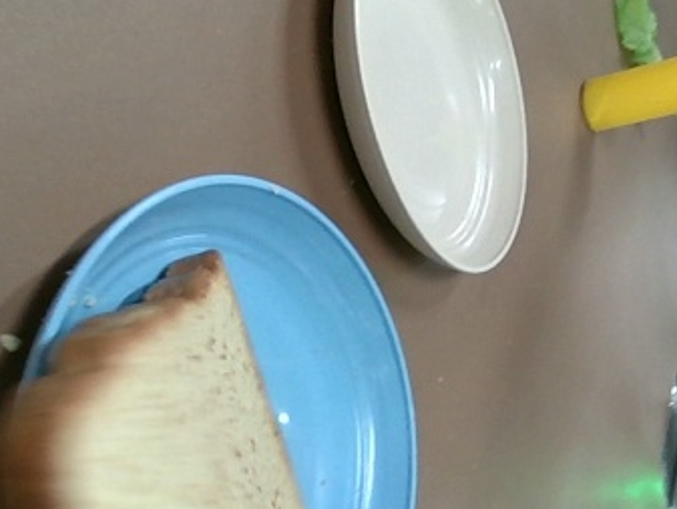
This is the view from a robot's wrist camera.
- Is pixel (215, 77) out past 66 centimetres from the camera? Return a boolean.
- false
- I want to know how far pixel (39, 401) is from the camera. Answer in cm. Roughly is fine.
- about 18 centimetres
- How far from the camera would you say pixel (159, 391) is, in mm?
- about 217 millimetres
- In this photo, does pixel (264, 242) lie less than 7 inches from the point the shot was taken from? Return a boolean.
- false
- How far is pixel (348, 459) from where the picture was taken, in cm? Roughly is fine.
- about 34 centimetres
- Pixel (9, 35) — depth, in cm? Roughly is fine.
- about 24 centimetres
